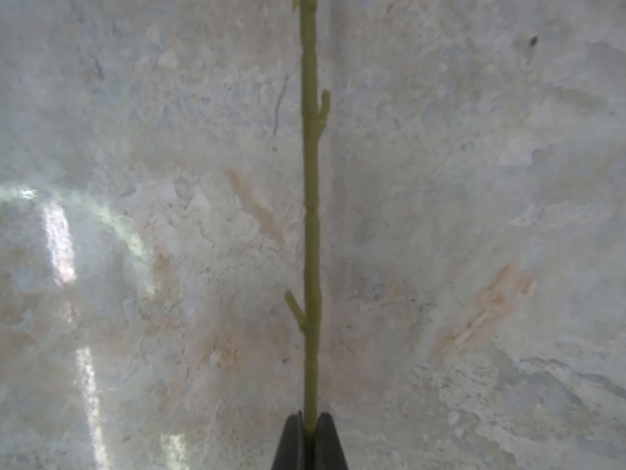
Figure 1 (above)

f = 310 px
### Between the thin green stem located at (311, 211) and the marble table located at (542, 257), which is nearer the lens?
thin green stem

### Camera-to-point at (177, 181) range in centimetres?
10.0

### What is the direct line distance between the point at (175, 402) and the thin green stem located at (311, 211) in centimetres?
7.8

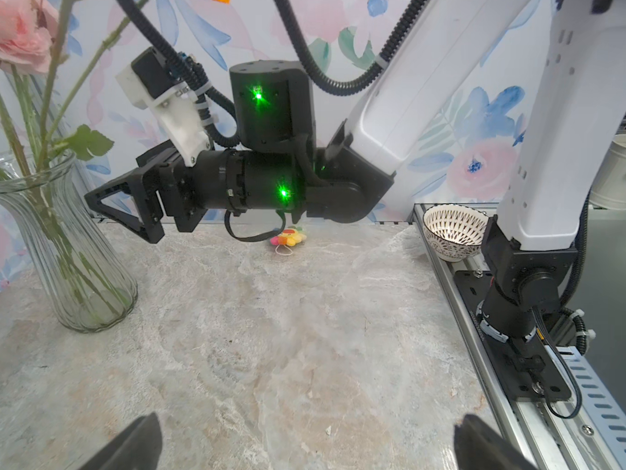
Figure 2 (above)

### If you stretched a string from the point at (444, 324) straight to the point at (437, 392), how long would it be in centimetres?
10.3

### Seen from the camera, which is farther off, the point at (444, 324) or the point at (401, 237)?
point at (401, 237)

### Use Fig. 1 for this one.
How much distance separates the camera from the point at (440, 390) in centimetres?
13.1

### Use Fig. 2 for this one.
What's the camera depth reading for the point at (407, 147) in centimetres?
25.8

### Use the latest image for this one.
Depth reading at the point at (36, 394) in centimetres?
35.1

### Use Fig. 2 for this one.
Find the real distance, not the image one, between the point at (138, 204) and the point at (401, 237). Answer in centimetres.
44.9

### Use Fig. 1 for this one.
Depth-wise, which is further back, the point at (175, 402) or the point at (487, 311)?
point at (487, 311)

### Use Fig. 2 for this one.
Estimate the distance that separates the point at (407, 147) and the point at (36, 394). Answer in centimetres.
48.5

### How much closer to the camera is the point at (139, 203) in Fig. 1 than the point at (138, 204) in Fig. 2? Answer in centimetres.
18.4

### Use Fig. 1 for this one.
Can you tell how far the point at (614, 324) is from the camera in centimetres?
15.6

